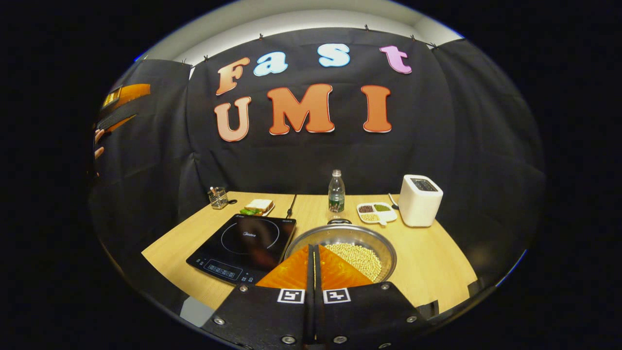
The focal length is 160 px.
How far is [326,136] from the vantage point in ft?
2.497

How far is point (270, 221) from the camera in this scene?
48.2 centimetres

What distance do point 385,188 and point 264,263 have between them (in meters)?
0.747

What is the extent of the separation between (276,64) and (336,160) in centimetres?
72.0

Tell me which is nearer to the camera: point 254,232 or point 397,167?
point 254,232

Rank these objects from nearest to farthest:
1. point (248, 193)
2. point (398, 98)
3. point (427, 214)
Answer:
point (427, 214) → point (398, 98) → point (248, 193)

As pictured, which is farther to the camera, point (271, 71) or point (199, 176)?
point (199, 176)

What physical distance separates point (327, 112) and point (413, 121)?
0.479 meters

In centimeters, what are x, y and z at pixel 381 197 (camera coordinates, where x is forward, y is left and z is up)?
(73.0, -35.3, -10.9)

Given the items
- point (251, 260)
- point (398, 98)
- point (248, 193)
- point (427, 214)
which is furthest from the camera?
point (248, 193)

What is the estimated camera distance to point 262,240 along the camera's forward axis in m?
0.383

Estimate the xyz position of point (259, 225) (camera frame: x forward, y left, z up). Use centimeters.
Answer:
(46.0, 16.9, -17.0)

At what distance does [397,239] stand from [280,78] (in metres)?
0.981

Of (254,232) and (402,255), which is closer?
(402,255)

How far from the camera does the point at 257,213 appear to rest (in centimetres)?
56.8

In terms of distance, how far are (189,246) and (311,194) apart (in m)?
0.686

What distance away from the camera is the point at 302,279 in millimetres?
85

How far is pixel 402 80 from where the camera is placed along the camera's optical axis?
0.586 m

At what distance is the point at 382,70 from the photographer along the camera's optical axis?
0.585m

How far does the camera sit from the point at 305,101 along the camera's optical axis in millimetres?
707

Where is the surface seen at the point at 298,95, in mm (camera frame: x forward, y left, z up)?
(699, 70, 488)

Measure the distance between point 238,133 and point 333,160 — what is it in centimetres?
56.8

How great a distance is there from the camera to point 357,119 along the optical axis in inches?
27.95
